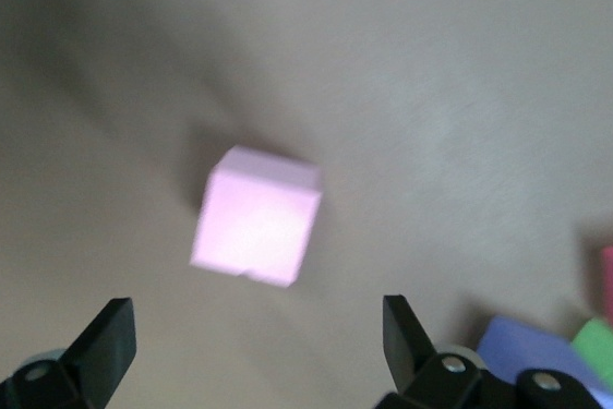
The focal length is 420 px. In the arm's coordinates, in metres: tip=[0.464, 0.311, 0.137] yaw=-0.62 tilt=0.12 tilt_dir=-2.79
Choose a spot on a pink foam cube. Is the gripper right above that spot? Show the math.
Pink foam cube: pixel (256, 229)
Going straight down, the gripper lands at: (276, 221)
Offset right in the picture ≈ -0.012 m
Offset up in the picture ≈ -0.006 m
Picture right, in the arm's axes = (cos(yaw), sin(yaw)) = (cos(-0.62), sin(-0.62)) = (0.814, -0.581)
Picture up, in the arm's axes = (-sin(yaw), cos(yaw)) = (0.581, 0.814)
Move = offset right × picture right + offset up × picture up = -0.012 × (0.814, -0.581) + (-0.006) × (0.581, 0.814) = (-0.013, 0.002) m
Target = tip + move = (0.464, 0.311) + (-0.013, 0.002) = (0.451, 0.313) m
Length of the move = √((-0.013)² + 0.002²) = 0.013 m
Lined up (within 0.02 m)? 0.013 < 0.02, so yes
